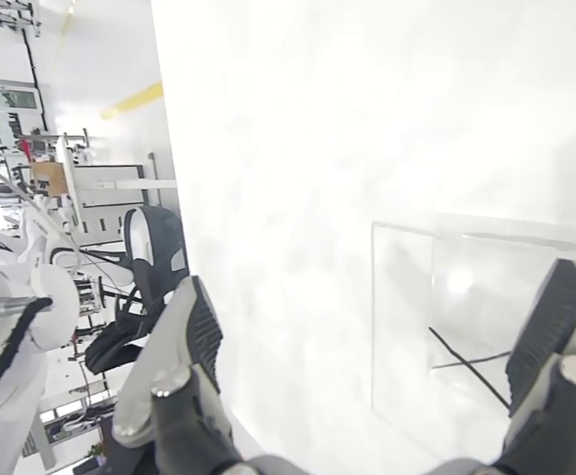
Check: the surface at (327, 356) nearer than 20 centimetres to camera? no
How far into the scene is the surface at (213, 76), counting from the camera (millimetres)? In this image, the depth of the surface at (213, 76) is roughly 345 millimetres.
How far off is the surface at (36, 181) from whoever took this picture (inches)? Looking through the camera, the surface at (36, 181) is about 99.2 inches away.
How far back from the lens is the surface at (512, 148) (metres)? The distance between the lens and the surface at (512, 148) is 0.115 metres.
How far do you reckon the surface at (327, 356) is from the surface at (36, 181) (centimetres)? The Euclidean distance from the surface at (327, 356) to the surface at (36, 181) measures 274.4 centimetres.
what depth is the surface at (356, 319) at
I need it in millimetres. In camera coordinates, the surface at (356, 319) has a depth of 212 millimetres.
